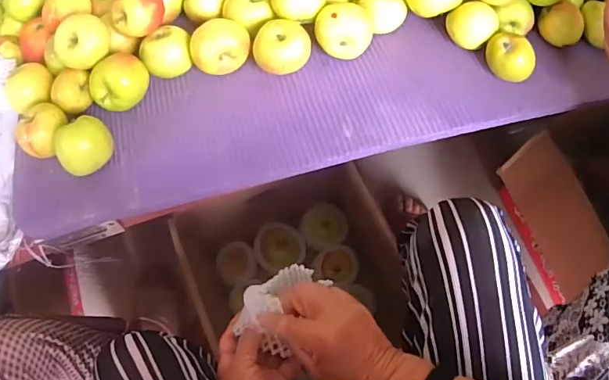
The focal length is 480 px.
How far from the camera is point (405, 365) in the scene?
0.382 meters

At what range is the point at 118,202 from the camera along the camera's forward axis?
476mm

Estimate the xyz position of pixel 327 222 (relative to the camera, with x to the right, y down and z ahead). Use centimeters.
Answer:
(4.1, 5.9, 85.7)

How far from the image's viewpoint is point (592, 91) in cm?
52.2

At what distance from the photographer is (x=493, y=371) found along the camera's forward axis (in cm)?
38.9

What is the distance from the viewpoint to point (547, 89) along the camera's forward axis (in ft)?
1.693

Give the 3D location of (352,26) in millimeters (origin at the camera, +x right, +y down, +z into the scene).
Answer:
(52, -180, 504)

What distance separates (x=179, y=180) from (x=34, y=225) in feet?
0.568

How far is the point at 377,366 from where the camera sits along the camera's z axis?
38.3 centimetres

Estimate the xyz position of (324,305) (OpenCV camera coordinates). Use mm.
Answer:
(17, 97, 397)

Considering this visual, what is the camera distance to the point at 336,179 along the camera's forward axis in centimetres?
81.7

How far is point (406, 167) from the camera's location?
94.8 centimetres

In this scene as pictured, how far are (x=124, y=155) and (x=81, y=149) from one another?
0.182 ft

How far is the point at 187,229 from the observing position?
703 mm
